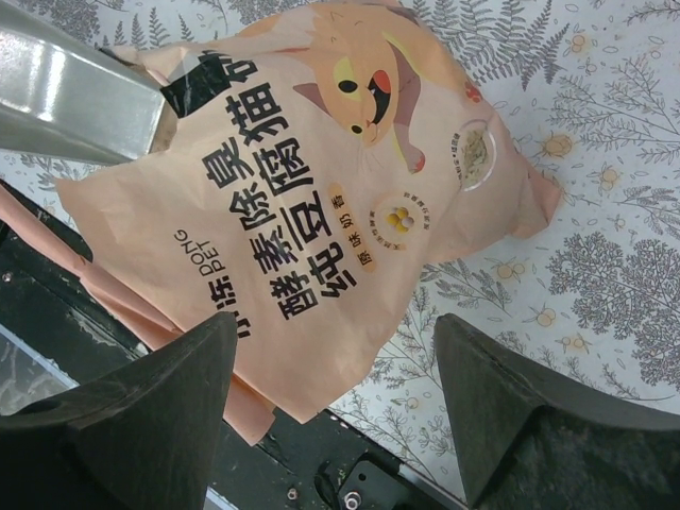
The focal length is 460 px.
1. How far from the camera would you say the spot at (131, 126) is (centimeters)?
Approximately 28.8 centimetres.
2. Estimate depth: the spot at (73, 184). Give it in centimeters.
Approximately 22.1 centimetres.
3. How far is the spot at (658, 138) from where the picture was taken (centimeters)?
Approximately 34.7 centimetres.
